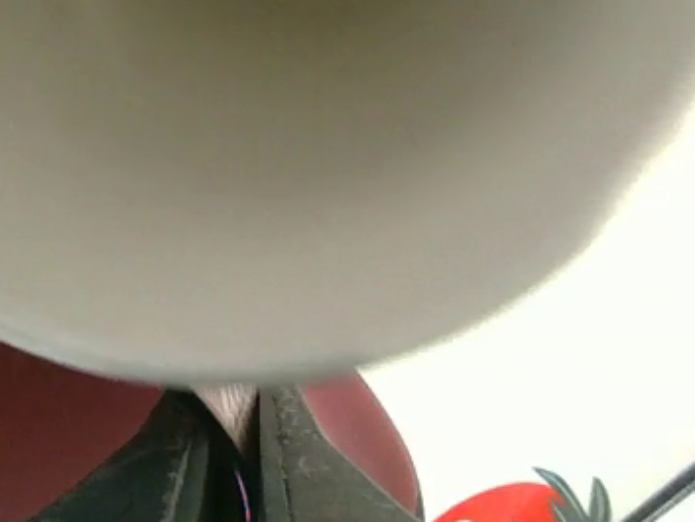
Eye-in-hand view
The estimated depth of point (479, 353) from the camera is 0.245 meters.
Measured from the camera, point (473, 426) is 0.258 meters away.
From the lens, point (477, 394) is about 0.253 meters away.
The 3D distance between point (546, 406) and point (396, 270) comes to 0.178 meters.
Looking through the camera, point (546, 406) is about 0.252 meters away.
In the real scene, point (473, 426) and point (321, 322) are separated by 0.184 meters, point to point.
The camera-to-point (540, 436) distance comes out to 0.258 meters.
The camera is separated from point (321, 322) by 0.084 meters.
